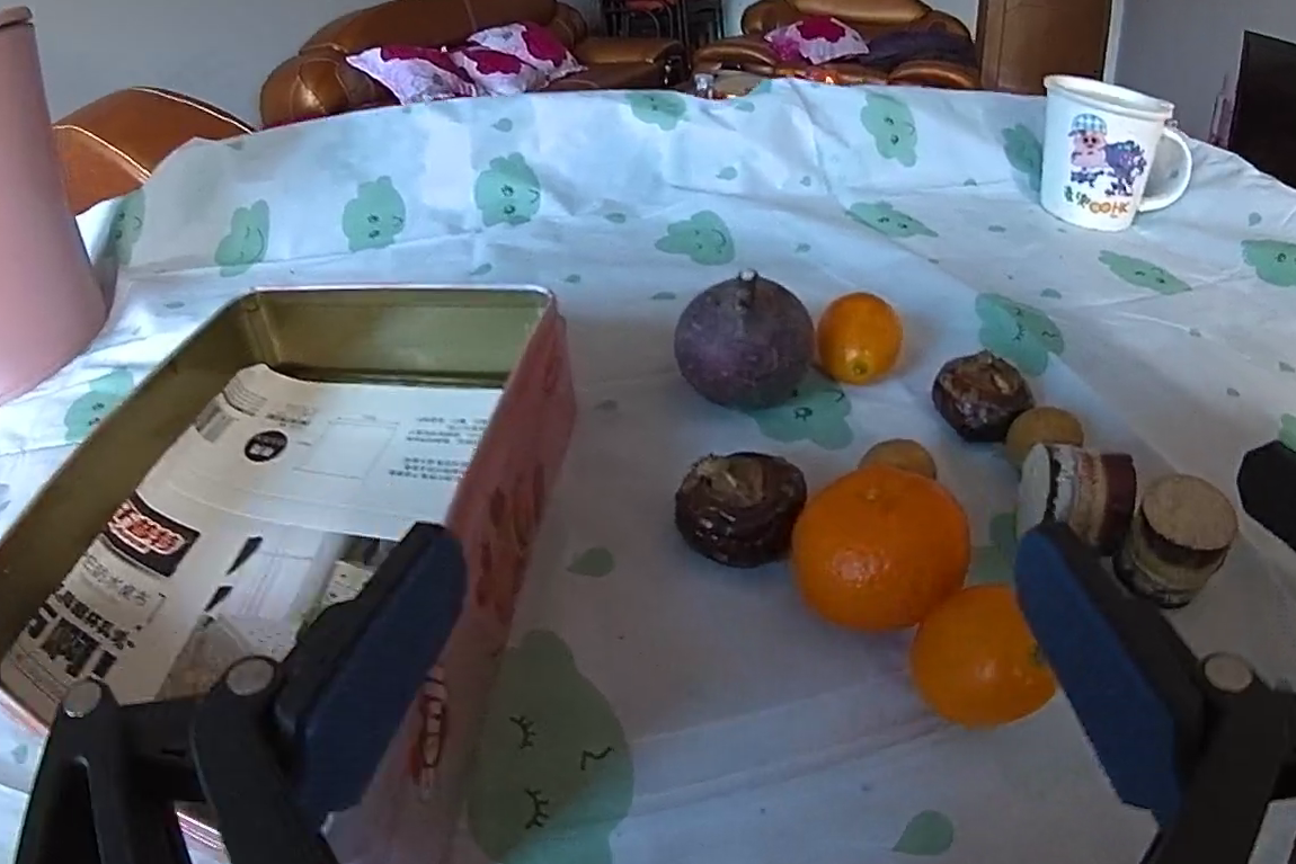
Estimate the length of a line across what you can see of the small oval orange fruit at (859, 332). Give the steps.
Actual span: about 3.7 cm
Endpoints: (859, 292), (859, 385)
Span in pixels = 385 - 292 = 93 px
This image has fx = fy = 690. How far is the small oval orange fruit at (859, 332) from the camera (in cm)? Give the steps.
Distance = focal length * actual span / span in pixels = 690 * 3.7 / 93 = 27.5 cm
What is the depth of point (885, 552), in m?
0.158
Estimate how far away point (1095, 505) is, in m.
0.175
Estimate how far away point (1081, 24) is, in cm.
367.4
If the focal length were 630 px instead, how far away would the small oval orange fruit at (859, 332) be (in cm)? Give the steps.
Distance = focal length * actual span / span in pixels = 630 * 3.7 / 93 = 25.1 cm
